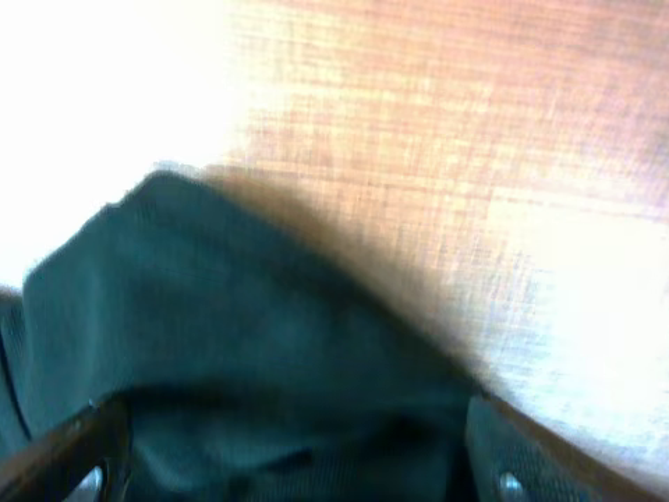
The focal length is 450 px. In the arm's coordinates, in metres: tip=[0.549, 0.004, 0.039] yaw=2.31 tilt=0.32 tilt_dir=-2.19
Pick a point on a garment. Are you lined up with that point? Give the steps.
Garment: pixel (298, 399)
Spot straight below the gripper: (314, 369)
Error right in the image ≈ -0.005 m
Error up in the image ≈ -0.009 m
Image right, in the arm's axes = (cos(yaw), sin(yaw)) = (cos(2.31), sin(2.31)) = (-0.674, 0.739)
Image up, in the arm's axes = (-sin(yaw), cos(yaw)) = (-0.739, -0.674)
Move = error right · image right + error up · image up = -0.005 · (-0.674, 0.739) + (-0.009) · (-0.739, -0.674) = (0.010, 0.002) m
Target = tip + move = (0.549, 0.004) + (0.010, 0.002) = (0.559, 0.006) m
Distance to move = √(0.010² + 0.002²) = 0.010 m
Lined up (within 0.02 m)? 0.010 < 0.02, so yes
